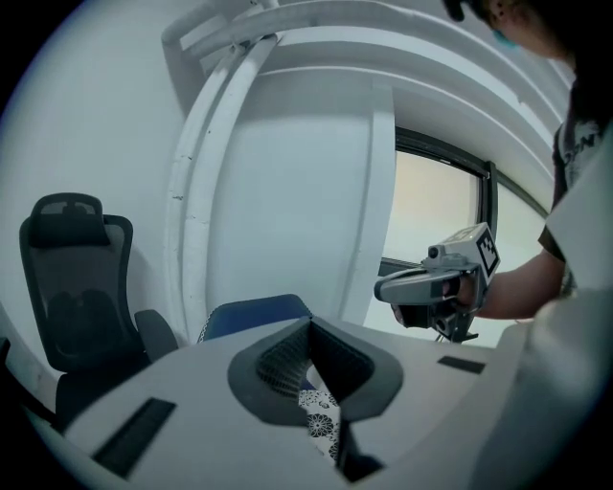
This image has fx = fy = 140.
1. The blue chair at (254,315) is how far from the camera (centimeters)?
I'd say 35.8 cm.
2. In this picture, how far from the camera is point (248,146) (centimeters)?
Roughly 56.3 cm from the viewpoint.
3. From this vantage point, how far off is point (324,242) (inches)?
About 21.2 in from the camera.
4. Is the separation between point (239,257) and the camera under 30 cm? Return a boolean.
false
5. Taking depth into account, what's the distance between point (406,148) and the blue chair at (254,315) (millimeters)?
Estimated: 1098 mm.
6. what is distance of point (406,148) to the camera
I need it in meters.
I'd say 0.656 m.
